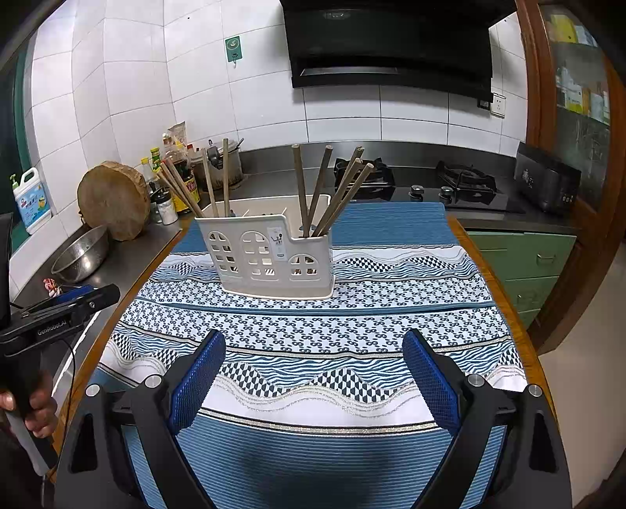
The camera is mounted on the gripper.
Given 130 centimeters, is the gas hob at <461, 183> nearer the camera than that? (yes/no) Yes.
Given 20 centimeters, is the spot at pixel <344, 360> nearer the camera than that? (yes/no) No.
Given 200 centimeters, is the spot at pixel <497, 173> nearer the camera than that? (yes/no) Yes.
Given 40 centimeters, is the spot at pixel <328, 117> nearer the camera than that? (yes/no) No.
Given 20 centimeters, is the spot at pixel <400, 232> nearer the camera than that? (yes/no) No.
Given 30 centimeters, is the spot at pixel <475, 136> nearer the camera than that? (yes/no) No.
